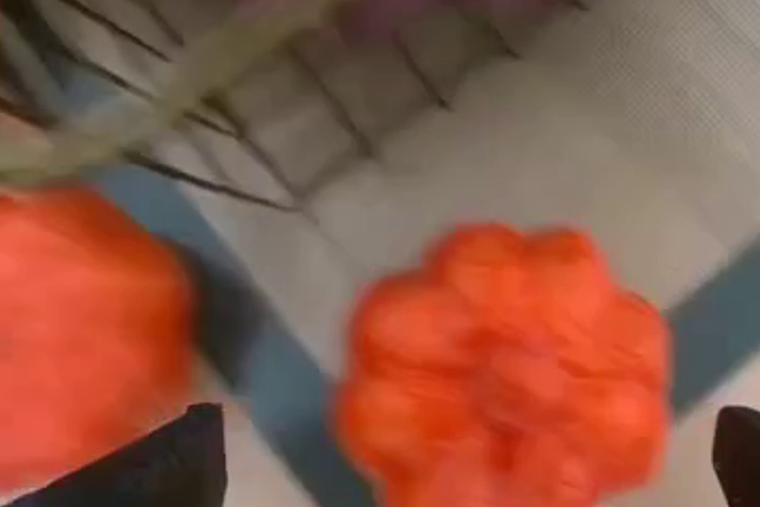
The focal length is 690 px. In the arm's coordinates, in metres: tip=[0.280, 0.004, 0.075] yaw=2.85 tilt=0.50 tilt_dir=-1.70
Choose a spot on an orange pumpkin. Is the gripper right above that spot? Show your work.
Orange pumpkin: pixel (501, 386)
Going straight down, the gripper lands at: (479, 428)
Gap right in the picture ≈ 0.005 m
Gap up in the picture ≈ 0.009 m
Picture right, in the arm's axes = (cos(yaw), sin(yaw)) = (cos(2.85), sin(2.85)) = (-0.958, 0.287)
Picture up, in the arm's axes = (-sin(yaw), cos(yaw)) = (-0.287, -0.958)
Move = gap right * picture right + gap up * picture up = 0.005 * (-0.958, 0.287) + 0.009 * (-0.287, -0.958) = (-0.007, -0.007) m
Target = tip + move = (0.280, 0.004) + (-0.007, -0.007) = (0.273, -0.003) m
Length of the move = sqrt((-0.007)^2 + (-0.007)^2) = 0.010 m
Lined up (within 0.02 m)? 0.010 < 0.02, so yes
